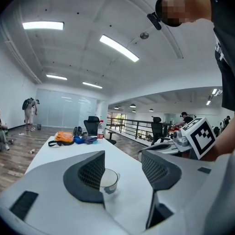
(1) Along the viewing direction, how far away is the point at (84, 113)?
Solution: around 4937 millimeters
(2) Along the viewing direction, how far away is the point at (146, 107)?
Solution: around 5255 millimeters
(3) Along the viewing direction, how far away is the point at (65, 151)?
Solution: around 427 millimeters
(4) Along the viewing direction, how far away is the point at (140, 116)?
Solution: around 5272 millimeters
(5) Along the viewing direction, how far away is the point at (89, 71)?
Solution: around 3961 millimeters
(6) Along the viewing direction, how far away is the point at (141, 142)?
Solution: around 2862 millimeters
